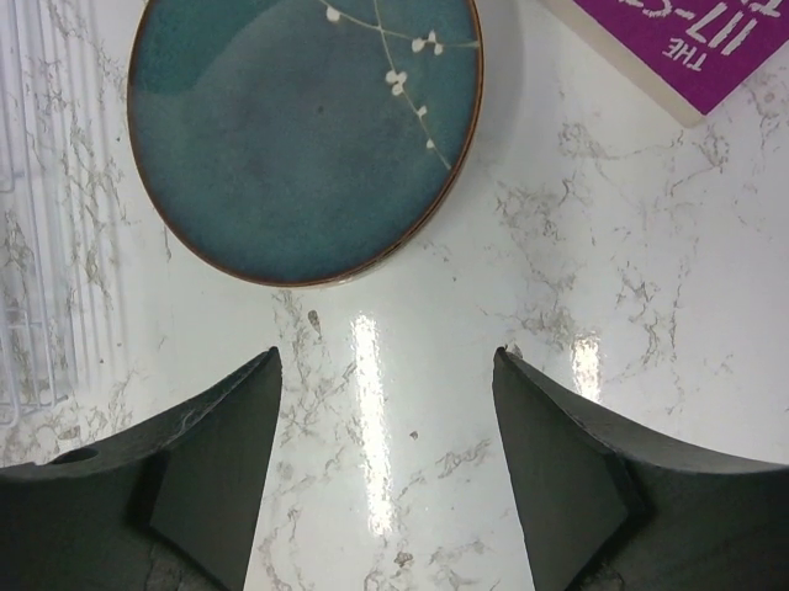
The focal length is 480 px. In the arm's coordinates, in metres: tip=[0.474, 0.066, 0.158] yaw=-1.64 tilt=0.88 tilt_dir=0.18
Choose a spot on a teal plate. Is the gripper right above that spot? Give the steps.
Teal plate: pixel (302, 128)
Going straight down, the gripper lands at: (458, 326)
Offset right in the image ≈ -0.086 m
Offset up in the image ≈ 0.116 m
Image right, in the arm's axes = (cos(yaw), sin(yaw)) = (cos(-1.64), sin(-1.64)) = (-0.069, -0.998)
Image up, in the arm's axes = (-sin(yaw), cos(yaw)) = (0.998, -0.069)
Move = offset right * image right + offset up * image up = -0.086 * (-0.069, -0.998) + 0.116 * (0.998, -0.069) = (0.122, 0.078) m
Goal = tip + move = (0.474, 0.066) + (0.122, 0.078) = (0.596, 0.144) m
Length of the move = sqrt(0.122^2 + 0.078^2) = 0.145 m
Lined up (within 0.02 m)? 0.145 >= 0.02, so no
